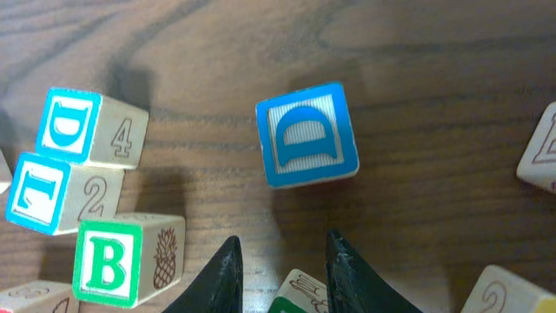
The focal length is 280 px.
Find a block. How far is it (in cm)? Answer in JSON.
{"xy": [304, 123], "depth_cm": 9.3}
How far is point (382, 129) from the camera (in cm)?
11.6
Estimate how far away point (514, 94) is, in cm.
10.6
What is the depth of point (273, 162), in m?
0.093
